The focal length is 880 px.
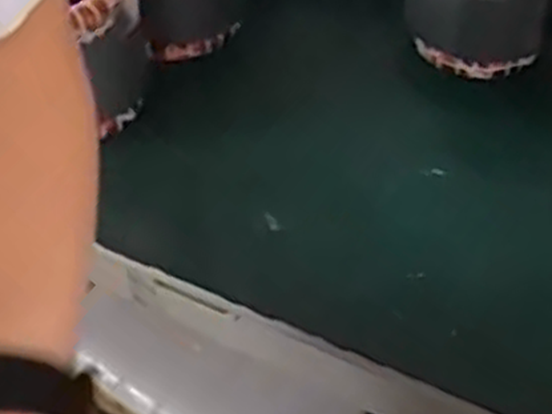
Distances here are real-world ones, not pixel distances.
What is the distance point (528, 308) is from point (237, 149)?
0.30 meters

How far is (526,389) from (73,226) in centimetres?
40.3

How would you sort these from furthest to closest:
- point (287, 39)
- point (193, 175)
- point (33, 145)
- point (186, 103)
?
point (287, 39), point (186, 103), point (193, 175), point (33, 145)

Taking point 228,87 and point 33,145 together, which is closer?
point 33,145

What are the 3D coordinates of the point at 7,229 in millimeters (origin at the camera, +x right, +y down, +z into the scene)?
(-100, 8, 337)

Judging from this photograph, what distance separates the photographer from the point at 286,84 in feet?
2.93

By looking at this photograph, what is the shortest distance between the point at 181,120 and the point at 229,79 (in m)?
0.09

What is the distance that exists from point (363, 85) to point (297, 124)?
9.3 centimetres

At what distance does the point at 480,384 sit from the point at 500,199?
201mm

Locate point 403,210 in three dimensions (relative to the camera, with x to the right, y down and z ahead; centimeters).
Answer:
(11.0, 0.3, 74.5)

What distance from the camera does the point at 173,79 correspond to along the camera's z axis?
889 millimetres

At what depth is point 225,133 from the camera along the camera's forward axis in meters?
0.84

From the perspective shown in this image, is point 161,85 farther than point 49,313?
Yes

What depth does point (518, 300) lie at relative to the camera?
2.265ft

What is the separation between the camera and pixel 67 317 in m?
0.35

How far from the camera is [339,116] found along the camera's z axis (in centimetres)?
85.0

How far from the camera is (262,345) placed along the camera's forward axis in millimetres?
820

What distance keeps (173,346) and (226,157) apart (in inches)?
8.12

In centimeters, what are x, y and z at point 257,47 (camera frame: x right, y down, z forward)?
(-1.9, -16.9, 93.0)

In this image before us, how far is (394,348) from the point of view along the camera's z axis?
65.5 cm

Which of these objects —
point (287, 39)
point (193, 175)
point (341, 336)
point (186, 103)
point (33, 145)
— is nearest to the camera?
point (33, 145)

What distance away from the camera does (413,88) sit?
0.89m

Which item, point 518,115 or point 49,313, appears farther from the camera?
point 518,115
